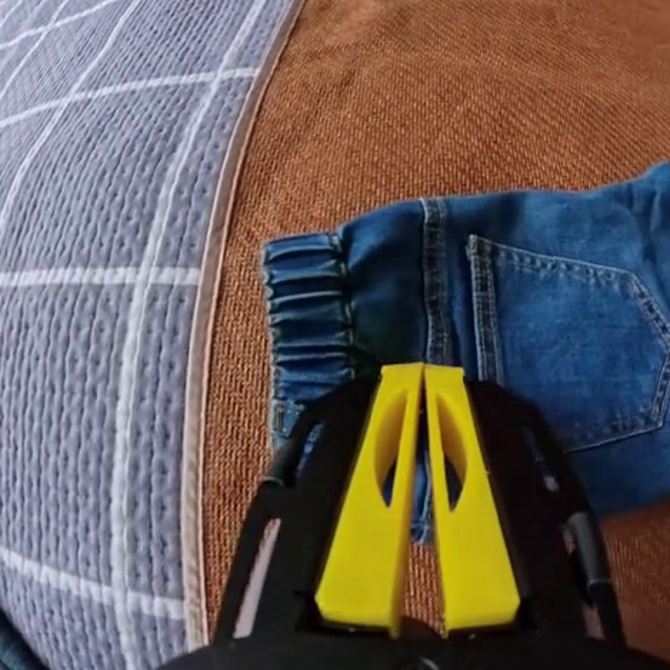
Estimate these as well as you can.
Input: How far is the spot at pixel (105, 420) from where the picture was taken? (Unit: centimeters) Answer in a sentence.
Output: Looking through the camera, the spot at pixel (105, 420) is about 25.8 centimetres away.
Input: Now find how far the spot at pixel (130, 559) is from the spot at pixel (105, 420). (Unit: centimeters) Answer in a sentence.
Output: The spot at pixel (130, 559) lies at a distance from the spot at pixel (105, 420) of about 9.4 centimetres.
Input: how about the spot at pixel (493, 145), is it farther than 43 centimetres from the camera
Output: nope
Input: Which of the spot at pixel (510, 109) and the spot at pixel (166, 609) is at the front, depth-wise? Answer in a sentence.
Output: When the spot at pixel (510, 109) and the spot at pixel (166, 609) are compared by distance to the camera, the closer is the spot at pixel (166, 609).
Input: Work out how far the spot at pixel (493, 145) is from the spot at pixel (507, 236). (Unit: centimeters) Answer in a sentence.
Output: distance from the spot at pixel (493, 145) to the spot at pixel (507, 236) is roughly 11.0 centimetres
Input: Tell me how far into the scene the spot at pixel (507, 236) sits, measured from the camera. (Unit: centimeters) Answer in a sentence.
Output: From where the picture was taken, the spot at pixel (507, 236) is about 25.8 centimetres away.
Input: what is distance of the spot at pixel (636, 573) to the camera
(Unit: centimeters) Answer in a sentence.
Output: In this image, the depth of the spot at pixel (636, 573) is roughly 19.1 centimetres.
